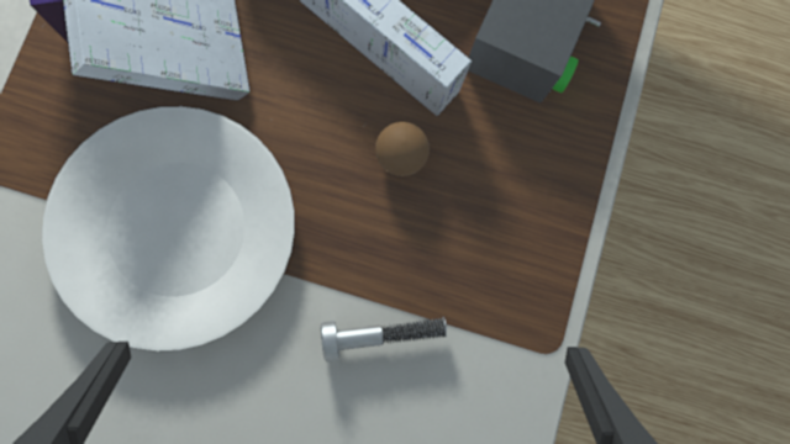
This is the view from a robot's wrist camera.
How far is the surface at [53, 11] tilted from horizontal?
90°
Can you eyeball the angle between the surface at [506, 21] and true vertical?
90°
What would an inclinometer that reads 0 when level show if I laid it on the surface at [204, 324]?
27°
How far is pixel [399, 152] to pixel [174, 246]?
0.192 meters
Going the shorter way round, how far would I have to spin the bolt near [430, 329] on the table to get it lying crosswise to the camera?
7°
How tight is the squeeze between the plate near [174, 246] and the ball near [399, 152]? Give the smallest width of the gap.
0.073 meters
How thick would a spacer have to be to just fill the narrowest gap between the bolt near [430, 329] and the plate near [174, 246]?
0.044 meters
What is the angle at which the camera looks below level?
80°
